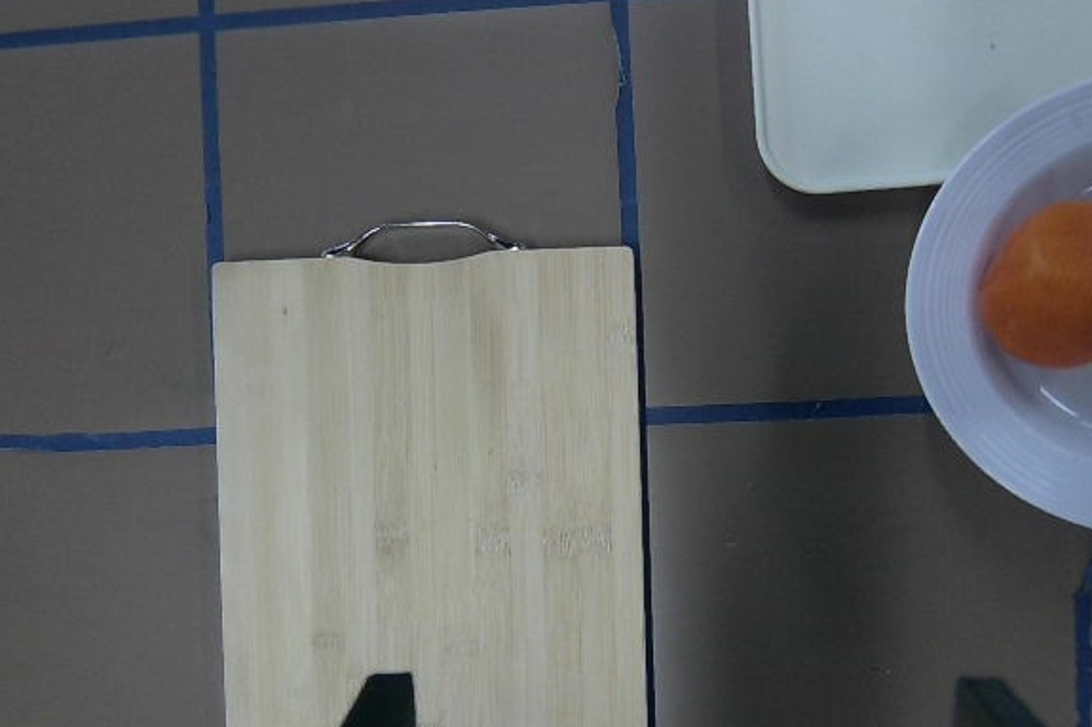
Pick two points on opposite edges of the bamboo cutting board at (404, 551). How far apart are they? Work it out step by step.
Physical size ≈ 24.6 cm
Edges: (223, 557), (640, 544)
Size in pixels = √((640 - 223)² + (557 - 544)²) = 417 px
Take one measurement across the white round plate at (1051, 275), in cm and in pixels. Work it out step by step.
Physical size ≈ 20.9 cm
Edges: (1051, 95), (1051, 511)
Size in pixels = 511 - 95 = 416 px
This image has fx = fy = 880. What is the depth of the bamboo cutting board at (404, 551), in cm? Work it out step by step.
Depth = focal length × physical size / size in pixels = 880 × 24.6 / 417 = 51.9 cm
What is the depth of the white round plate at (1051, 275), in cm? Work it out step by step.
Depth = focal length × physical size / size in pixels = 880 × 20.9 / 416 = 44.2 cm
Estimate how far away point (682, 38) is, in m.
0.493
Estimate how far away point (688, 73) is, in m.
0.493
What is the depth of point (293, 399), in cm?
51.2
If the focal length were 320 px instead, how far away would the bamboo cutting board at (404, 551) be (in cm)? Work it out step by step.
Depth = focal length × physical size / size in pixels = 320 × 24.6 / 417 = 18.9 cm
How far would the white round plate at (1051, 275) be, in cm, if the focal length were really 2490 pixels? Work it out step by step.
Depth = focal length × physical size / size in pixels = 2490 × 20.9 / 416 = 125.1 cm
